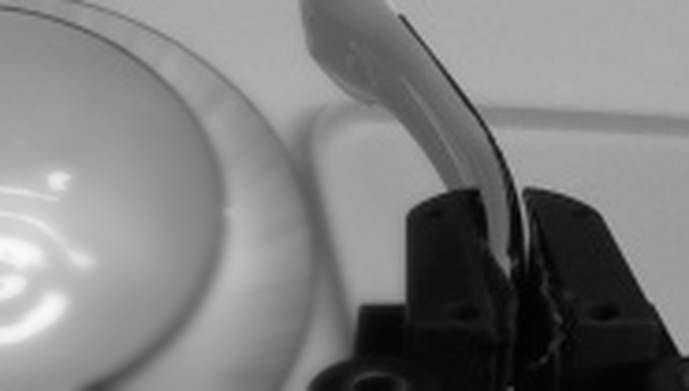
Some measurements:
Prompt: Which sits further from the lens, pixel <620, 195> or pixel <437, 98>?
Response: pixel <620, 195>

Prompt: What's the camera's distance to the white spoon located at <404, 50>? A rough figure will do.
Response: 0.12 m

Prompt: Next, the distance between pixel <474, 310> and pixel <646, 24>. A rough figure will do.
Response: 0.45 m

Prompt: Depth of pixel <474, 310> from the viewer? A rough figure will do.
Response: 0.08 m

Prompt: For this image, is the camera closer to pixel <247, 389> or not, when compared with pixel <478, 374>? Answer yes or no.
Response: no

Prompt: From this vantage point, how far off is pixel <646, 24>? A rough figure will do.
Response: 0.49 m

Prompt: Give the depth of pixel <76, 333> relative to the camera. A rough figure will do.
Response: 0.25 m

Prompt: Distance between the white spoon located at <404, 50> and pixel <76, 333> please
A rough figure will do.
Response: 0.17 m

